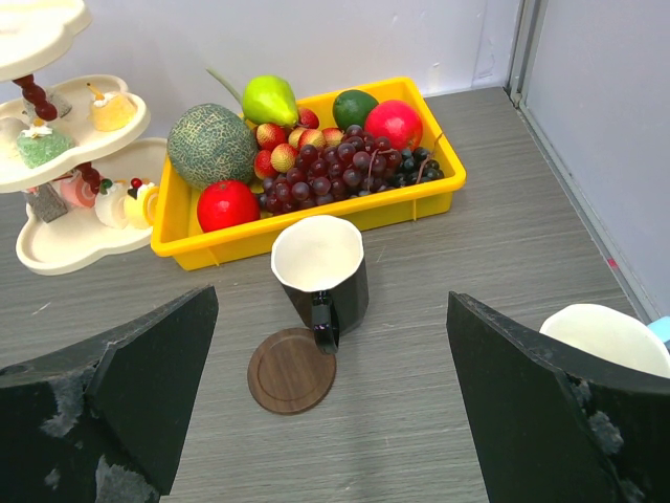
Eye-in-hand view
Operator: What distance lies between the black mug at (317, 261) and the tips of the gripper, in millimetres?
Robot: Approx. 236 mm.
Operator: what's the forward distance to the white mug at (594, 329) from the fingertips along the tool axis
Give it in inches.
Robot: Approx. 2.5 in.
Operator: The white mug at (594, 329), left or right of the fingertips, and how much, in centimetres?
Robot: 18.7 cm right.
